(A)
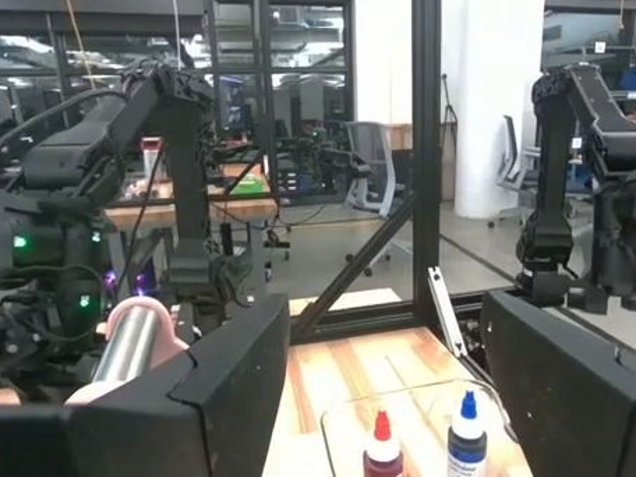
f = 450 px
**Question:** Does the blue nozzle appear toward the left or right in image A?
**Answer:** right

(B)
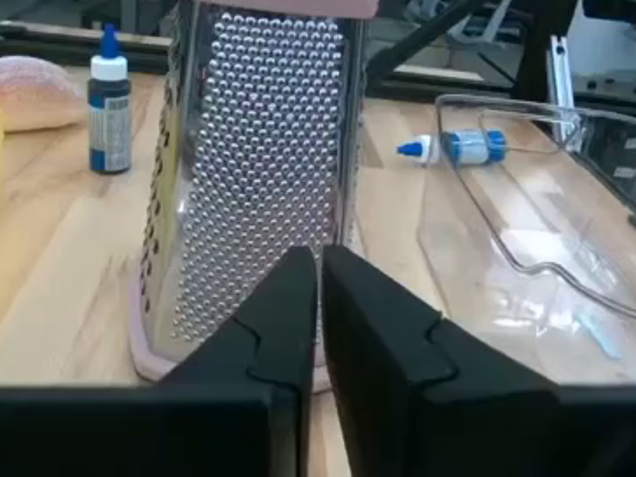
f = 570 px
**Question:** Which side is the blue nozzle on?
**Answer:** left

